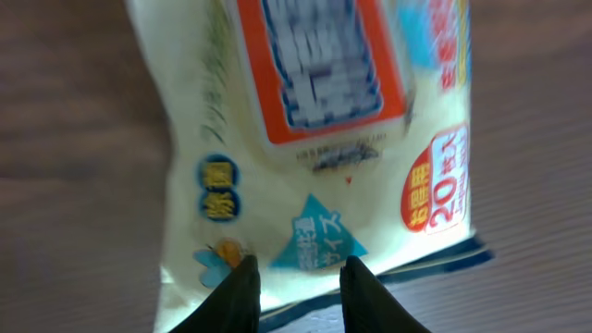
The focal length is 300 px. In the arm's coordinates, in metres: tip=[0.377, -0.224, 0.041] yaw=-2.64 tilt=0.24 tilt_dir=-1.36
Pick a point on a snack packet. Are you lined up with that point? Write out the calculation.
Snack packet: at (315, 87)
Spot straight below the gripper: (293, 259)
Error right in the picture ≈ 0.006 m
Error up in the picture ≈ 0.057 m
Picture right, in the arm's axes = (cos(yaw), sin(yaw)) = (cos(-2.64), sin(-2.64)) = (-0.877, -0.481)
Picture up, in the arm's axes = (-sin(yaw), cos(yaw)) = (0.481, -0.877)
Move = error right × picture right + error up × picture up = 0.006 × (-0.877, -0.481) + 0.057 × (0.481, -0.877) = (0.022, -0.053) m
New position = tip + move = (0.377, -0.224) + (0.022, -0.053) = (0.399, -0.277) m
Length of the move = √(0.022² + (-0.053)²) = 0.057 m
Lined up (within 0.02 m)? 0.057 ≥ 0.02, so no
